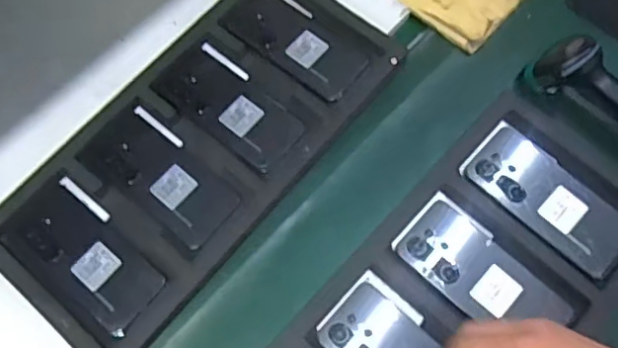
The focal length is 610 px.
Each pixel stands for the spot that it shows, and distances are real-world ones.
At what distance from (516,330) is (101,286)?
15.77 inches

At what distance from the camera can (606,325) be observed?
23.57 inches

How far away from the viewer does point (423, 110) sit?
745mm

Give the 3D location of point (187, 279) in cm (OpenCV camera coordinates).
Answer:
(-12.7, 10.9, 63.3)

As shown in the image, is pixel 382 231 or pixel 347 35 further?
pixel 347 35

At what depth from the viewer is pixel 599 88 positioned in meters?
0.705

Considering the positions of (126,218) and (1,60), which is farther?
(1,60)

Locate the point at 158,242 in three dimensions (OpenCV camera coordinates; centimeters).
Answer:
(-16.0, 7.3, 64.6)

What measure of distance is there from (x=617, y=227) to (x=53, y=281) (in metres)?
0.583

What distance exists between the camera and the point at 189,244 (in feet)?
2.106

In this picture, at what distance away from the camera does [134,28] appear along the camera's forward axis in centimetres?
78.0

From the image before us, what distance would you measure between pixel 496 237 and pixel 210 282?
301 millimetres

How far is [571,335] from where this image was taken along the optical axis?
0.477 meters

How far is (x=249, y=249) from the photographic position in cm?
66.6

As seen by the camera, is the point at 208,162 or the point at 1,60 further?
the point at 1,60

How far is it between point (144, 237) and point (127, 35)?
28.3 centimetres

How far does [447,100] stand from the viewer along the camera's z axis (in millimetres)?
754

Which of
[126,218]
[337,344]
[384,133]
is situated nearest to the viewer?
[337,344]

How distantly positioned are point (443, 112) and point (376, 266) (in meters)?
0.228

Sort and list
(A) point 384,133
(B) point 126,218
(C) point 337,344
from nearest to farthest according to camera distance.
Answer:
1. (C) point 337,344
2. (B) point 126,218
3. (A) point 384,133

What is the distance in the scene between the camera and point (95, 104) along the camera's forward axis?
718mm

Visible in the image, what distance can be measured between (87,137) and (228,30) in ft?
0.697

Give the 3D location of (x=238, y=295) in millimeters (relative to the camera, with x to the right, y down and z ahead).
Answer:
(-76, 130, 659)
